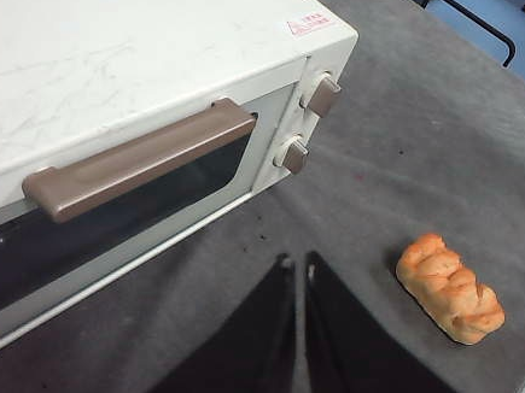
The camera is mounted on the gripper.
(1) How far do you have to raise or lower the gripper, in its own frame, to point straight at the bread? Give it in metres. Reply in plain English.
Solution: Target offset 0.244 m down.
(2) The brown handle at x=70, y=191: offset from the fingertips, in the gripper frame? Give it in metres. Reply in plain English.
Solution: It's 0.112 m to the left, 0.045 m down and 0.134 m forward.
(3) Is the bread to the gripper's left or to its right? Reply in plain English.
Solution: Right for the bread.
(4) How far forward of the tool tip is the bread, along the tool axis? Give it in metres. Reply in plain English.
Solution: That'd be 0.301 m.
